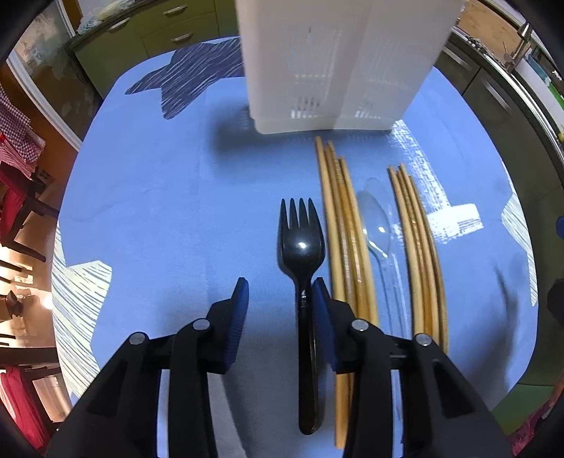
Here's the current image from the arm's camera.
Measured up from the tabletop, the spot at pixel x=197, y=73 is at 0.0 centimeters.
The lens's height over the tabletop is 13.5 centimeters.
